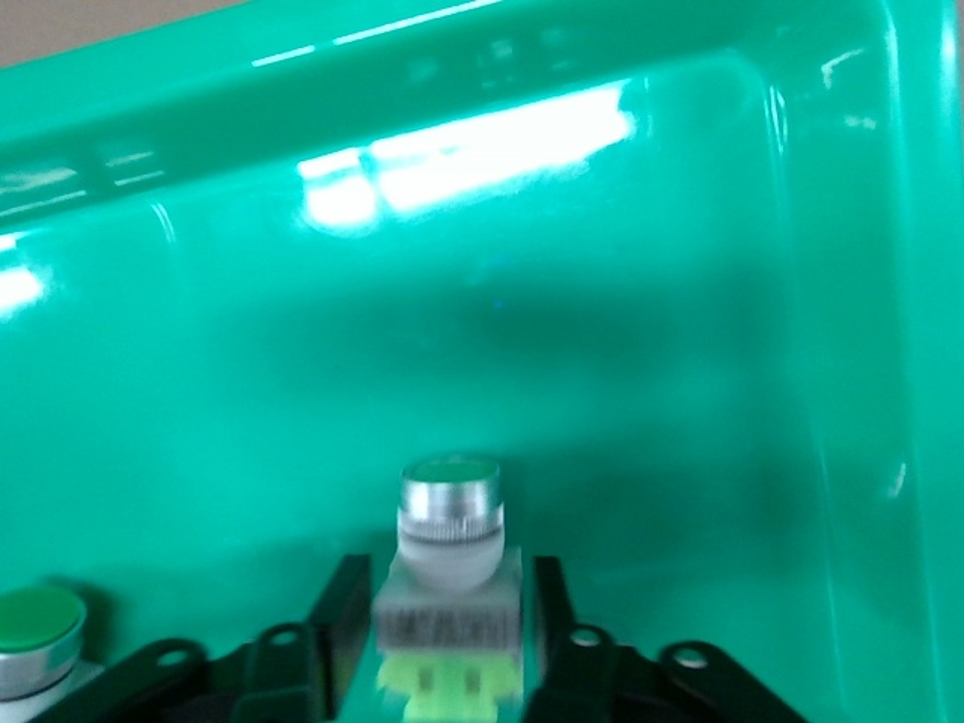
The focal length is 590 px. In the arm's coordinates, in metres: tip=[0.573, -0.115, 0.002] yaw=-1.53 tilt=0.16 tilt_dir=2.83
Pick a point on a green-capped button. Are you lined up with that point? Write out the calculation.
Green-capped button: pixel (449, 565)
Spot straight below the gripper: (450, 588)
Error right in the picture ≈ 0.004 m
Error up in the picture ≈ 0.022 m
Picture right, in the arm's axes = (cos(yaw), sin(yaw)) = (cos(-1.53), sin(-1.53)) = (0.041, -0.999)
Picture up, in the arm's axes = (-sin(yaw), cos(yaw)) = (0.999, 0.041)
Move = error right × picture right + error up × picture up = 0.004 × (0.041, -0.999) + 0.022 × (0.999, 0.041) = (0.022, -0.003) m
New position = tip + move = (0.573, -0.115) + (0.022, -0.003) = (0.595, -0.118) m
Distance to move = √(0.022² + (-0.003)²) = 0.022 m
Lined up (within 0.02 m)? 0.022 ≥ 0.02, so no
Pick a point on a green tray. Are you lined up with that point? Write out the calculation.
Green tray: pixel (603, 302)
Spot straight below the gripper: (450, 588)
Error right in the picture ≈ 0.042 m
Error up in the picture ≈ 0.079 m
Picture right, in the arm's axes = (cos(yaw), sin(yaw)) = (cos(-1.53), sin(-1.53)) = (0.041, -0.999)
Picture up, in the arm's axes = (-sin(yaw), cos(yaw)) = (0.999, 0.041)
Move = error right × picture right + error up × picture up = 0.042 × (0.041, -0.999) + 0.079 × (0.999, 0.041) = (0.081, -0.039) m
New position = tip + move = (0.573, -0.115) + (0.081, -0.039) = (0.654, -0.154) m
Distance to move = √(0.081² + (-0.039)²) = 0.090 m
Lined up (within 0.02 m)? 0.090 ≥ 0.02, so no
